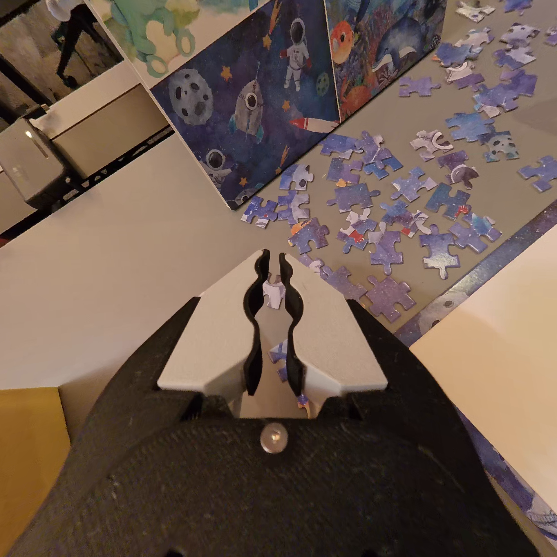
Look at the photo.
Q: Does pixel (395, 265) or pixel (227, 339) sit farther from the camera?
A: pixel (395, 265)
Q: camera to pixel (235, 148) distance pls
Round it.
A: 0.20 m
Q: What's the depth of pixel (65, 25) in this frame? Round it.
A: 1.44 m
